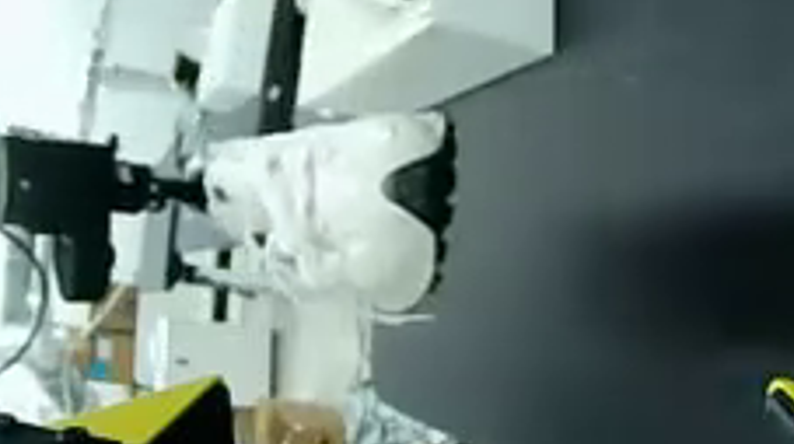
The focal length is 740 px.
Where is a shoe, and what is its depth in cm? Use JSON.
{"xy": [337, 208], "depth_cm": 36.1}
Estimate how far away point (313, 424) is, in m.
2.809
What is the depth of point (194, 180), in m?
0.482
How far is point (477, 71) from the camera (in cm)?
79.6
